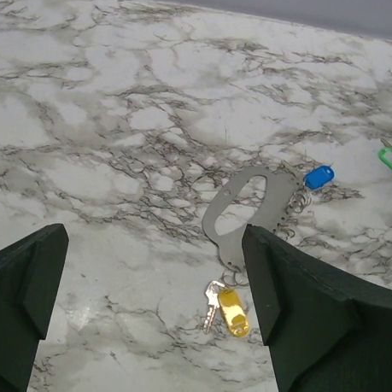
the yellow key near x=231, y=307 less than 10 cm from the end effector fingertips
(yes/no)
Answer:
No.
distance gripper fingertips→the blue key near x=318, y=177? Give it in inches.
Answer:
13.6 in.
